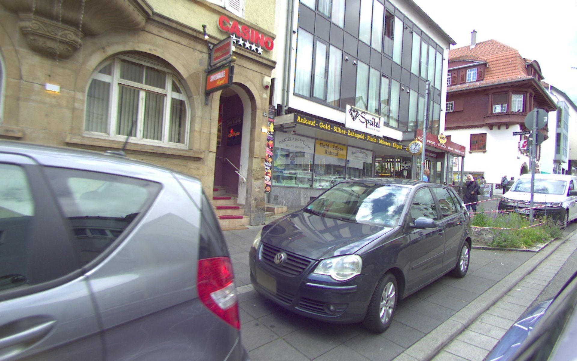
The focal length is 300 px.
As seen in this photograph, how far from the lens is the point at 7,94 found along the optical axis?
4521 millimetres

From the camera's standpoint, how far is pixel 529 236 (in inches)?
270

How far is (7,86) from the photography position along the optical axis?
4544 mm

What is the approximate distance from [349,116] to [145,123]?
28.5ft

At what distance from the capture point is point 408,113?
1789 cm

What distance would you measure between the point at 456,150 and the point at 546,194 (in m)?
11.3

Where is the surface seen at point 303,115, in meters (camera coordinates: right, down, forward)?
(0.70, -2.15, 10.81)

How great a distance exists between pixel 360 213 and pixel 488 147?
27.7m

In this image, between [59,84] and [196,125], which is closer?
[59,84]

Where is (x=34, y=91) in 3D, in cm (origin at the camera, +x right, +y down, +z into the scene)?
(-397, -131, 474)

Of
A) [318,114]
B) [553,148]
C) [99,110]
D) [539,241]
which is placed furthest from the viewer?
[553,148]

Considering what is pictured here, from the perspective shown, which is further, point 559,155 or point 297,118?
point 559,155

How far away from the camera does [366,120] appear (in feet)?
44.8

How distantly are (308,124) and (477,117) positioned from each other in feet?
77.3

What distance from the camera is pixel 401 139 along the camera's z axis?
1749cm

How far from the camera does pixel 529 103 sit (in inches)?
988

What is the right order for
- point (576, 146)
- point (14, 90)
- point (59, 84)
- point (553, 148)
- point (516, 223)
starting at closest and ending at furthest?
point (14, 90) < point (59, 84) < point (516, 223) < point (553, 148) < point (576, 146)

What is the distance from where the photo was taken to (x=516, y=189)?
10.8 meters

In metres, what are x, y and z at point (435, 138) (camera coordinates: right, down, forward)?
(9.30, -2.30, 18.39)

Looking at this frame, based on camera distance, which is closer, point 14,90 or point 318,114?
point 14,90

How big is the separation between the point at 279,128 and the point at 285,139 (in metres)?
0.96

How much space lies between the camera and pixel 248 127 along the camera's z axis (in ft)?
25.6

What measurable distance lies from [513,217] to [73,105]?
10178 mm
